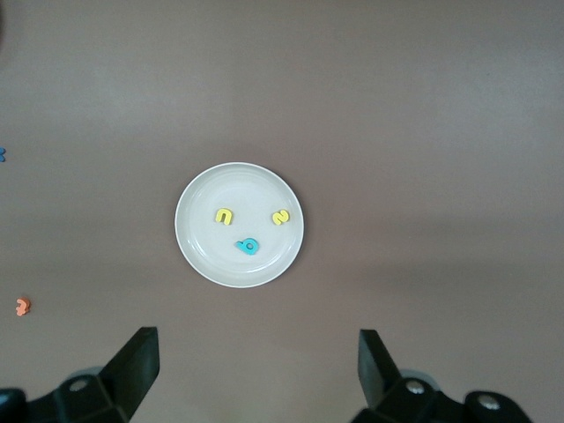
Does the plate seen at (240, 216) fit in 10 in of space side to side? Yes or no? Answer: yes
